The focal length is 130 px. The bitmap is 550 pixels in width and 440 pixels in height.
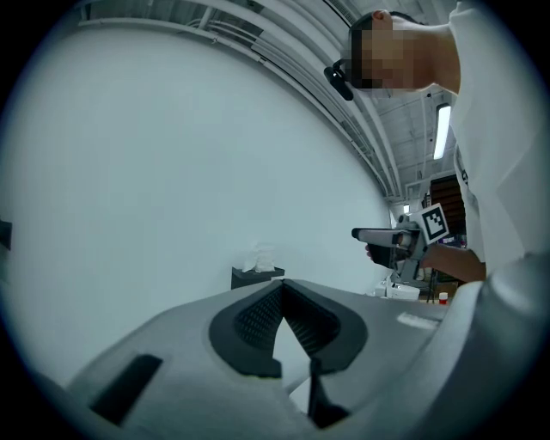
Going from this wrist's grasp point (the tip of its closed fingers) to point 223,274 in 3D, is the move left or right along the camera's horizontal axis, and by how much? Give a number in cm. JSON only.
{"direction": "left", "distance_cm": 19.1}

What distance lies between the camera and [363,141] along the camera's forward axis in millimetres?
1511

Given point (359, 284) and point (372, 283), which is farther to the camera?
point (372, 283)

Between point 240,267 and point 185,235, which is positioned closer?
point 185,235

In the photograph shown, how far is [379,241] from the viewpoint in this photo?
7.97 inches

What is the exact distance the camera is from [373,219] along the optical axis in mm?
1782

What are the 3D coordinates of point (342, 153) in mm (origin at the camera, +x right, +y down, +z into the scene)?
(763, -767, 1328)

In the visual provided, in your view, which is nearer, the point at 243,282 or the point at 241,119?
the point at 243,282

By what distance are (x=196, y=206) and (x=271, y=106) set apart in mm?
811

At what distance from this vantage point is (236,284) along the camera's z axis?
40.1 centimetres

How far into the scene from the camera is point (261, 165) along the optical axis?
0.579 meters

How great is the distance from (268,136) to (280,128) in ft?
0.511

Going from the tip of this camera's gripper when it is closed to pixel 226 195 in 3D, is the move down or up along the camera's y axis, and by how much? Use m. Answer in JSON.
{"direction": "up", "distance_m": 0.140}

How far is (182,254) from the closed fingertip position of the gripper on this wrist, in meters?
0.375

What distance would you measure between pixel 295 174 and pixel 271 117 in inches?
15.77

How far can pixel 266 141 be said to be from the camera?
2.051 feet

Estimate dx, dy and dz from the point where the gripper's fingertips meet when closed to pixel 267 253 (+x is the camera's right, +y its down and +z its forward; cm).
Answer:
(-4.0, 6.6, 32.0)

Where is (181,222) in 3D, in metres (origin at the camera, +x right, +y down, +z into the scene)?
(-0.295, 0.010, 0.349)

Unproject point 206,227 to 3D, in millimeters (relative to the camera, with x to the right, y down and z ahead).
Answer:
(-232, 28, 396)

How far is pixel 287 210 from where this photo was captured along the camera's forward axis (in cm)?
63.6

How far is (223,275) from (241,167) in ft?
1.399

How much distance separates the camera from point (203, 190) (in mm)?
404

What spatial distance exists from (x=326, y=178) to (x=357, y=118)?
3.024 ft

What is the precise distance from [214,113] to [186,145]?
0.233 meters

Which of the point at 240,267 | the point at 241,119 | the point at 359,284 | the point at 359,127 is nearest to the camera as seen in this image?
the point at 240,267

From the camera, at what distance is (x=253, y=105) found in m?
0.609

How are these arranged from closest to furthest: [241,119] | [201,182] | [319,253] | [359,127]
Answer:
[201,182], [241,119], [319,253], [359,127]
